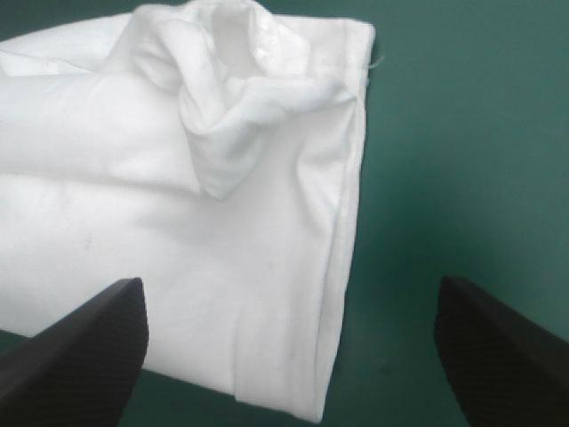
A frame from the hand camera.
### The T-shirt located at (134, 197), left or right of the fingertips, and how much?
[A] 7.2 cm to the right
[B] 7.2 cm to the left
B

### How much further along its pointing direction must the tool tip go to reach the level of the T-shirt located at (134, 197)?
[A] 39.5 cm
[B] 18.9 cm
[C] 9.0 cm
C

